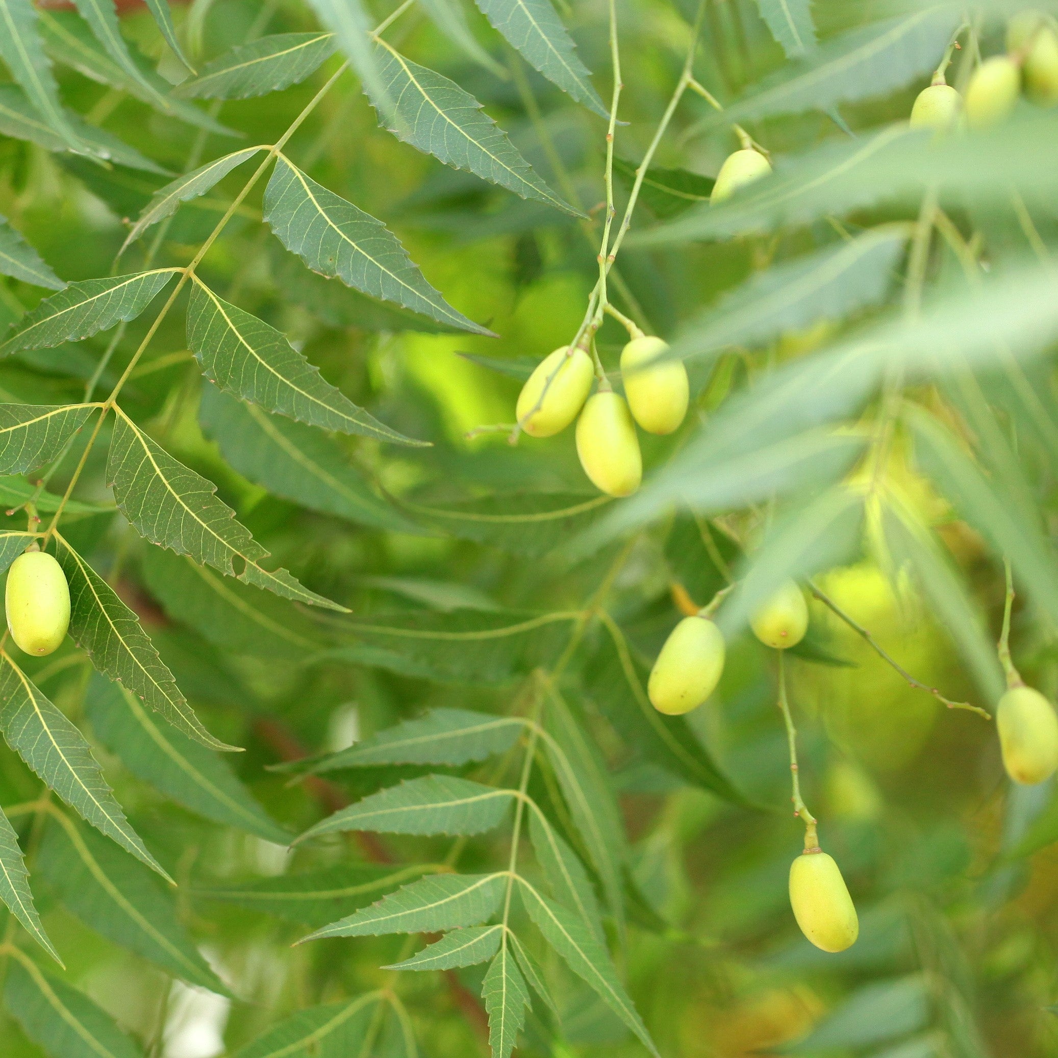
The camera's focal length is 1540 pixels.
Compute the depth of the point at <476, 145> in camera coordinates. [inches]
Roughly 10.0 inches.
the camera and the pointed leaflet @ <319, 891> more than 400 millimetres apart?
No
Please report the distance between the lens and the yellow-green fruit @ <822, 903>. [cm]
25.2 centimetres, roughly.
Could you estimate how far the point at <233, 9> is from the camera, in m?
Approximately 0.393 metres.
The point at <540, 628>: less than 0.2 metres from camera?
No
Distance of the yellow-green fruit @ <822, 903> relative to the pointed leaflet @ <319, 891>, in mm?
About 102 millimetres, straight-line.
